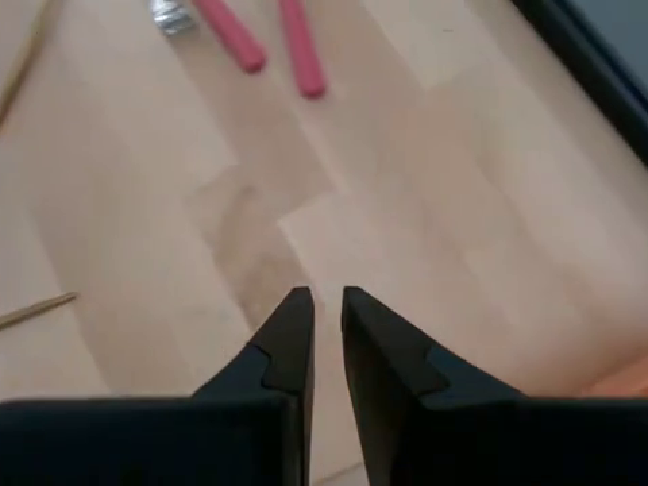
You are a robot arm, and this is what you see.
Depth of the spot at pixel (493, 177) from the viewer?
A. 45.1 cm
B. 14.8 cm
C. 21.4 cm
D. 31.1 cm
D

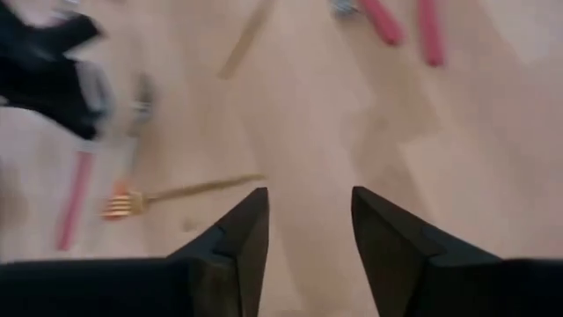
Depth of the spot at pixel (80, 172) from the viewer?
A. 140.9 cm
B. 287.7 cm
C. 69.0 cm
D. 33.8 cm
D

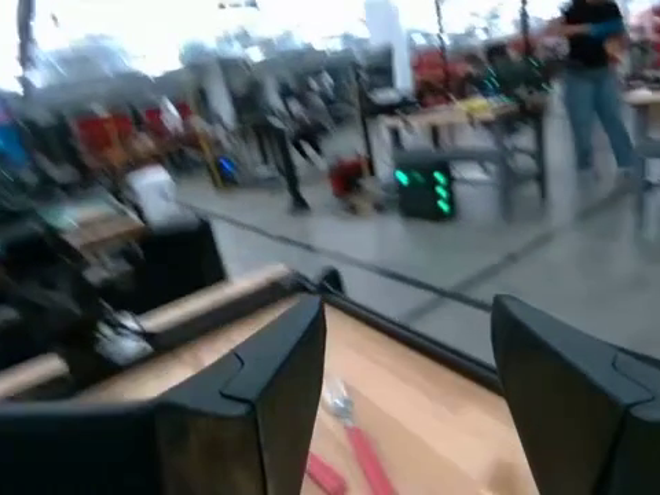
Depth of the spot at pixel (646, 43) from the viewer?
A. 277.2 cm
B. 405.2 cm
A

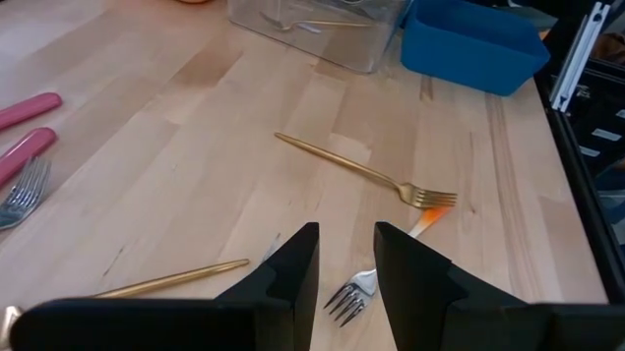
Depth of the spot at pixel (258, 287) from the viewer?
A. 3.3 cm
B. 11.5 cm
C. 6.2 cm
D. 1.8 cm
C

